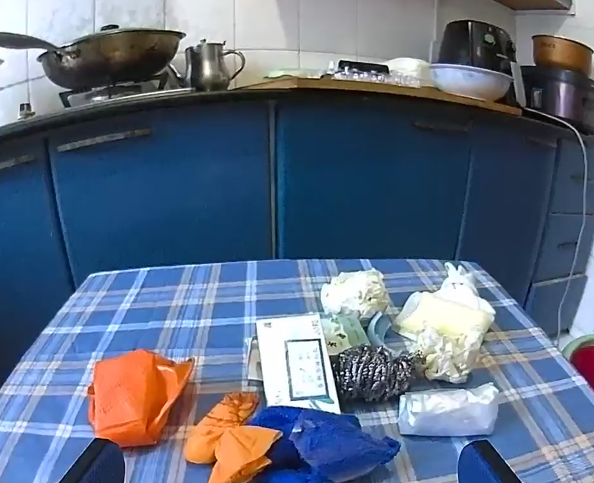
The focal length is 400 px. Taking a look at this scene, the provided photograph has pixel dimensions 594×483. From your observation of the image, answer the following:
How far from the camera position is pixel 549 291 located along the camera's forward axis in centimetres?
117.4

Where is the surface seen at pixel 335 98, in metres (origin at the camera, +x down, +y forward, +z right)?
(-0.265, 0.698, 0.068)

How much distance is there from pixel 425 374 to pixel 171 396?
20.1 cm

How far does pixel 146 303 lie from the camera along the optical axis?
1.460 feet

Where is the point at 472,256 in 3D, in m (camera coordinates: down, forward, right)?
(0.022, 0.965, 0.453)

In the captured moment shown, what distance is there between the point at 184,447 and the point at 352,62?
88.0 centimetres

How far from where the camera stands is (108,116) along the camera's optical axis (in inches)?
22.46

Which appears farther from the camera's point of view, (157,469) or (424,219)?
(424,219)

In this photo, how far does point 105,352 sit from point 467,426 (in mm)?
331

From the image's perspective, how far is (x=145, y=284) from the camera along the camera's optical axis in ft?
1.621

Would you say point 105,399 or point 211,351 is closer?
point 105,399

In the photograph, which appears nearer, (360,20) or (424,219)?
(424,219)

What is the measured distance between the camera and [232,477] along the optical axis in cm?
19.8

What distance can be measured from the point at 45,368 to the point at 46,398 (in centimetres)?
5.2

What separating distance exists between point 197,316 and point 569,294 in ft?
4.627

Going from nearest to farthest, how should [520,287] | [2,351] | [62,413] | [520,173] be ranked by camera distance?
[62,413]
[2,351]
[520,173]
[520,287]

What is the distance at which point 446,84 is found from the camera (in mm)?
858

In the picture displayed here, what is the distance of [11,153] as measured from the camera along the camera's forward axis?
1.696 ft

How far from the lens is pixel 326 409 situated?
0.252 m

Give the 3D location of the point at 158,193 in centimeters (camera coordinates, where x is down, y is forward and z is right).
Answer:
(-8.8, 64.3, -23.0)

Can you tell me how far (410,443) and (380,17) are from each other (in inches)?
52.55

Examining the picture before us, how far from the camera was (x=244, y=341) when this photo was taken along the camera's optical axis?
366mm

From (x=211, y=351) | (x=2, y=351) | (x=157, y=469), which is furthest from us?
(x=2, y=351)
